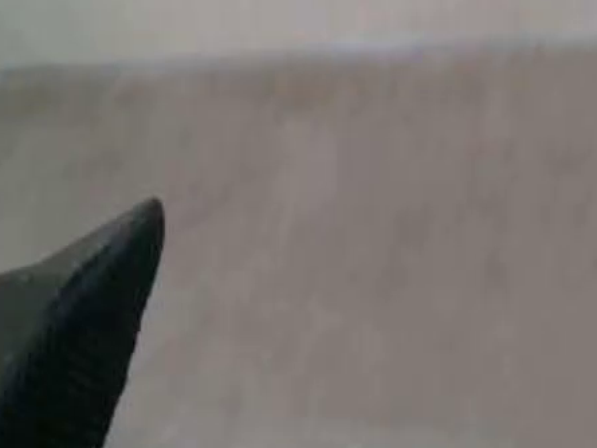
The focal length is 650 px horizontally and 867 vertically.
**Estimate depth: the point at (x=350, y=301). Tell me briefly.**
Close to 58.9 centimetres.

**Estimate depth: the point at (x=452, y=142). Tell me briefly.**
Close to 69.3 centimetres.

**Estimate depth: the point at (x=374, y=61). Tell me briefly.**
Close to 83.0 centimetres.

